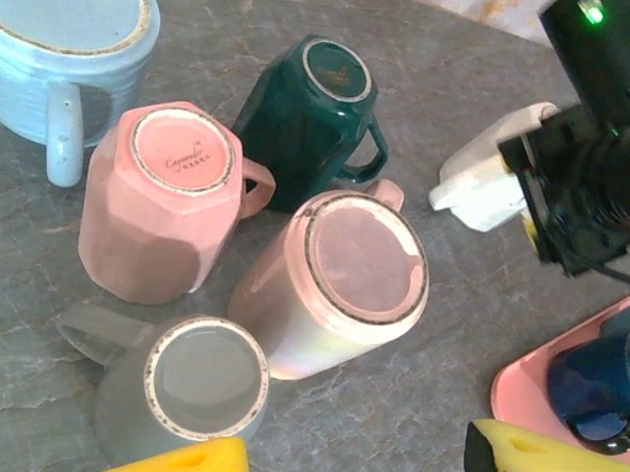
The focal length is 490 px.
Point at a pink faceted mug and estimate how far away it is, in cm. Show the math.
Pixel: (164, 191)
Opposite edges: (95, 152), (219, 253)
Apparent span = sqrt((219 - 95)^2 + (253 - 152)^2) = 160 px
Real span ≈ 7.6 cm
Depth = focal length * real span / apparent span = 490 * 7.6 / 160 = 23.3 cm
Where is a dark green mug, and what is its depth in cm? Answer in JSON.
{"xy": [318, 106], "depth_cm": 28.4}
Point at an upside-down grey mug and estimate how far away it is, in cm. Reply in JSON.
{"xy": [195, 383], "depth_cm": 20.1}
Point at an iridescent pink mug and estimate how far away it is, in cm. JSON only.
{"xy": [343, 279], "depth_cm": 23.7}
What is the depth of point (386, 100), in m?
0.479
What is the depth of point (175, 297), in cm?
30.3
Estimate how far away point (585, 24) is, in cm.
19.5
